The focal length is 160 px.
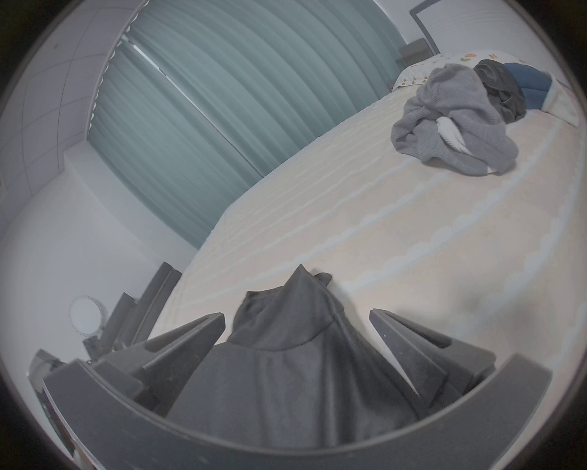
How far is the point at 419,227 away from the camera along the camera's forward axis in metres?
0.143

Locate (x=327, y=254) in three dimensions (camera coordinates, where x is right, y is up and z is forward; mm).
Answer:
(48, -26, 214)

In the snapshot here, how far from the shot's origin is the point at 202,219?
189.9cm

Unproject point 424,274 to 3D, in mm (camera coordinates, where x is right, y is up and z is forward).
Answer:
(117, -35, 114)

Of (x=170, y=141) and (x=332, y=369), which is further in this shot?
(x=170, y=141)

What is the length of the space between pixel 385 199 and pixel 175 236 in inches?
105.11

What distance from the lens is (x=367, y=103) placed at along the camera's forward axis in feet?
3.205

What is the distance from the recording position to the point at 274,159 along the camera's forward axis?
1.331 meters

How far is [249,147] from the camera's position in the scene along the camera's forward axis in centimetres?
128.7

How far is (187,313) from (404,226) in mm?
575

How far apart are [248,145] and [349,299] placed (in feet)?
4.901

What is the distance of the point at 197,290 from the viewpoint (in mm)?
479

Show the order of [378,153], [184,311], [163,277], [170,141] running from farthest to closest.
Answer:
[163,277], [170,141], [184,311], [378,153]

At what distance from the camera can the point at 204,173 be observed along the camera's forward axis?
148.0 cm

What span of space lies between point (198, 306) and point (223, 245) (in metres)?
0.285

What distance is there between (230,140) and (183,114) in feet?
1.911

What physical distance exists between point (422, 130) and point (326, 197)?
8.51 inches

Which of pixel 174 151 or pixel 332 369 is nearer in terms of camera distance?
pixel 332 369

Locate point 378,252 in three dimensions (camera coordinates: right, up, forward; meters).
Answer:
(0.095, -0.019, 0.163)

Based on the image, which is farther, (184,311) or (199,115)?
(199,115)

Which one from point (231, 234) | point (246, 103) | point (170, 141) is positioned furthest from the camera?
point (170, 141)

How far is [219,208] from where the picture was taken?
1.753 meters

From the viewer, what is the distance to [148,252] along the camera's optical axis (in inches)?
64.83
